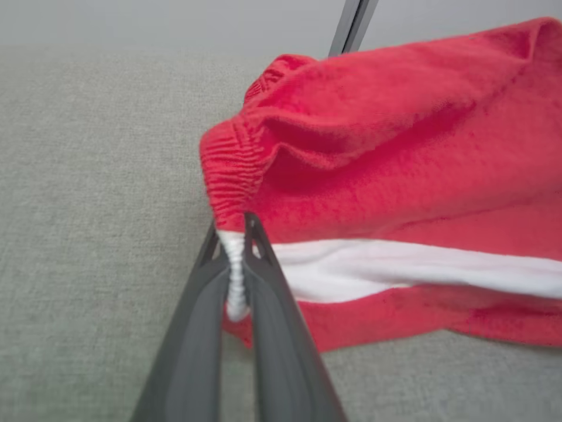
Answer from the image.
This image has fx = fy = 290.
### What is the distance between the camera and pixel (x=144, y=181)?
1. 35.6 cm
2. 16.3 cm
2

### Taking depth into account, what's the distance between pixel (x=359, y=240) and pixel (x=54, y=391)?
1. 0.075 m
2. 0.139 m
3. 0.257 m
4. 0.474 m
2

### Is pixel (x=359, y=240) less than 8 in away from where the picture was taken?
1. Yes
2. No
1

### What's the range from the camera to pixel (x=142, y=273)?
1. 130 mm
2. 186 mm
1

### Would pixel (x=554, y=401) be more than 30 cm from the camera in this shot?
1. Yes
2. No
2

